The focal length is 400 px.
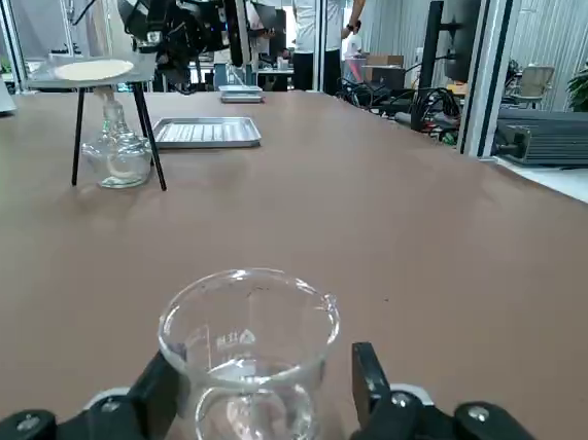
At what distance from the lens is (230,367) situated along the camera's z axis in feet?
0.519

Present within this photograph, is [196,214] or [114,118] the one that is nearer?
[196,214]

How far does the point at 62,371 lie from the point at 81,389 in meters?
0.019

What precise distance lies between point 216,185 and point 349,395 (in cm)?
34.6

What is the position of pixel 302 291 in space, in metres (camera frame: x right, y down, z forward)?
(0.005, 0.043, 0.241)

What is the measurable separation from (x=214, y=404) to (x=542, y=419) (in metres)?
0.153

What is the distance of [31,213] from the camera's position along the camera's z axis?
39.7 cm

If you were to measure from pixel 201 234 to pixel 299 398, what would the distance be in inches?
9.46

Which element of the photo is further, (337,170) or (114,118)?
(337,170)

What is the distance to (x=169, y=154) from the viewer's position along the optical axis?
0.629 metres

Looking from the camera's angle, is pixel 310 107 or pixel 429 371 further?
pixel 310 107

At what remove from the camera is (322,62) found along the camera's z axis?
1.644m

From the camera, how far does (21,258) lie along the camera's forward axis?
310 mm

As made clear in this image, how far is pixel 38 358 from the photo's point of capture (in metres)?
0.211

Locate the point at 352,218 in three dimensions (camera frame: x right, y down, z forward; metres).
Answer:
(0.059, -0.002, 0.402)

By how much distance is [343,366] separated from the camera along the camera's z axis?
21.2 cm

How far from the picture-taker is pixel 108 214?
399mm
